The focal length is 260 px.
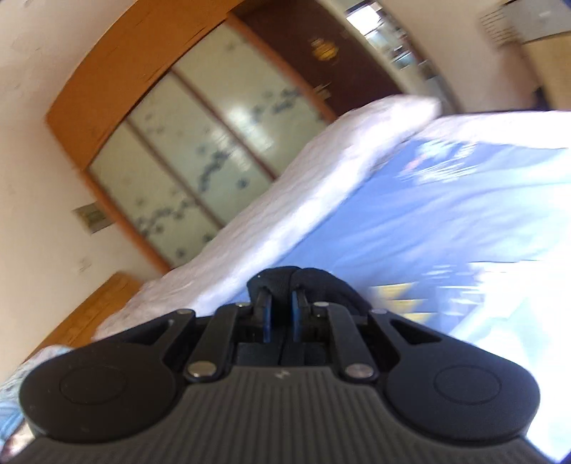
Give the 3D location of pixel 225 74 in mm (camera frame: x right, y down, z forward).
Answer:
(-462, -1385, 1939)

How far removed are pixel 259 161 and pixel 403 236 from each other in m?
1.861

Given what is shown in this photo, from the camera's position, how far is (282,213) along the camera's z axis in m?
0.956

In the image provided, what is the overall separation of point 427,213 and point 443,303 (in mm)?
224

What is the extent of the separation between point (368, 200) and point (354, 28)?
239.0 cm

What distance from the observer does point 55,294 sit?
1216 mm

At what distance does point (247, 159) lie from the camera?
2.173 metres

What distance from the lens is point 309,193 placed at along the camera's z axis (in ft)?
2.814

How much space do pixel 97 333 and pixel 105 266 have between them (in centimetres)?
75.9

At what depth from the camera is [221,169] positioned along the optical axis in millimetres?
2201

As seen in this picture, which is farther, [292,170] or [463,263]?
[292,170]

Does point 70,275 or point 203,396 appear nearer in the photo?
point 203,396

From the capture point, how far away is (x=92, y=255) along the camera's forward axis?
1.737m

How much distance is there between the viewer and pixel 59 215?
161.4 centimetres

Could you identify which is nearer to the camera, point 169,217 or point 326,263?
point 326,263

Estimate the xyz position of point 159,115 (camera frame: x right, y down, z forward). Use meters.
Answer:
(-1.082, -1.092, 2.049)

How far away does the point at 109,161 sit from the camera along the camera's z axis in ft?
7.078

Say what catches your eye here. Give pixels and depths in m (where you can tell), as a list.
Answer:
- blue sheet [445, 221]: 0.402 m
- black pants [306, 281]
